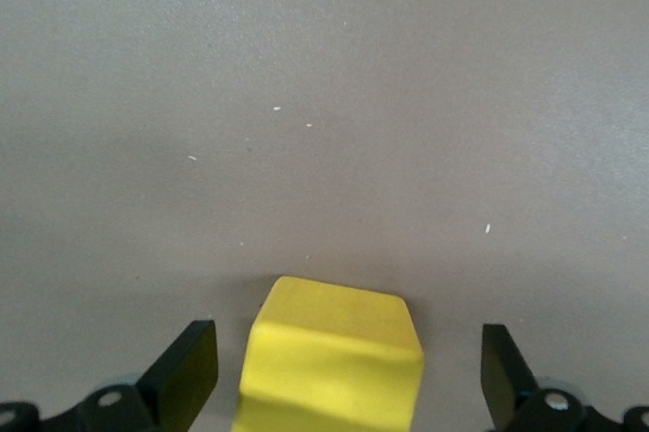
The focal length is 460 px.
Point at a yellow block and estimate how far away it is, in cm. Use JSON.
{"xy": [331, 374], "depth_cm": 12.5}
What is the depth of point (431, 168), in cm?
17.1
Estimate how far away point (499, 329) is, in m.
0.141
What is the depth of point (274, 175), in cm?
16.7
